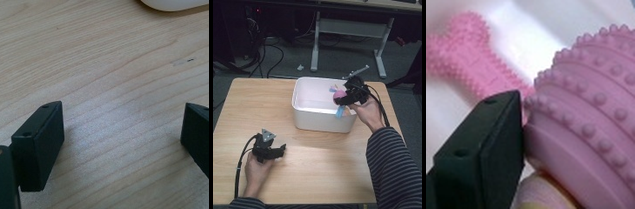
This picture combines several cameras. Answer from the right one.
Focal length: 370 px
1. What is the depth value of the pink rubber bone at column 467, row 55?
The scene depth at the pink rubber bone at column 467, row 55 is 27.1 cm.
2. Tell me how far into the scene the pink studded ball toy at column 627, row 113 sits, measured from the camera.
From the viewpoint of this photo, the pink studded ball toy at column 627, row 113 is 8.2 cm away.
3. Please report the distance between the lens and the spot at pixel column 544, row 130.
Relative to the camera, the spot at pixel column 544, row 130 sits at a depth of 9.2 cm.
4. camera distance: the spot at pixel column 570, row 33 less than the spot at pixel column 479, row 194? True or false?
false
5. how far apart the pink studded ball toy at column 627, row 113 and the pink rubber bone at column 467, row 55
The real-world distance between the pink studded ball toy at column 627, row 113 and the pink rubber bone at column 467, row 55 is approximately 20.2 cm.
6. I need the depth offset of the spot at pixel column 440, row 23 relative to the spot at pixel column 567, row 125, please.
The depth of the spot at pixel column 440, row 23 minus the depth of the spot at pixel column 567, row 125 comes out to 20.5 cm.
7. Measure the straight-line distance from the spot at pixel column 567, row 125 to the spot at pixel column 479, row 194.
The real-world distance between the spot at pixel column 567, row 125 and the spot at pixel column 479, row 194 is approximately 2.6 cm.
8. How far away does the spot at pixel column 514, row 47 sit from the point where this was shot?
The z-distance from the camera to the spot at pixel column 514, row 47 is 30.1 cm.
